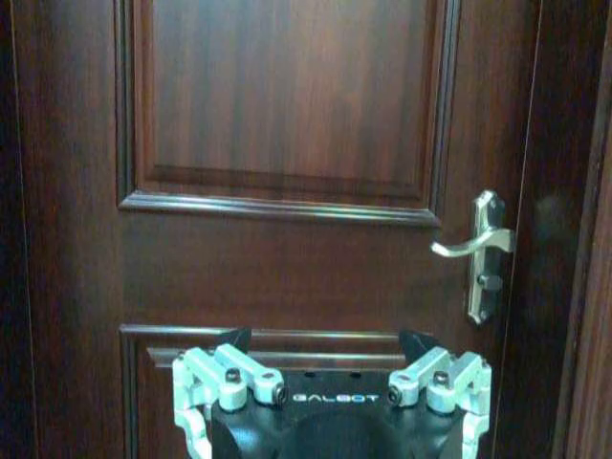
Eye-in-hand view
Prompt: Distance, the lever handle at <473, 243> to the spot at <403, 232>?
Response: Straight line: 3.5 inches.

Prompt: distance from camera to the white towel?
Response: I can't answer that: there isn't a white towel in the photo.

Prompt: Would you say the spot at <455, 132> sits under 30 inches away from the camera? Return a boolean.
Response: true

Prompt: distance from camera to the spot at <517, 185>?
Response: The camera is 16.6 inches from the spot at <517, 185>.

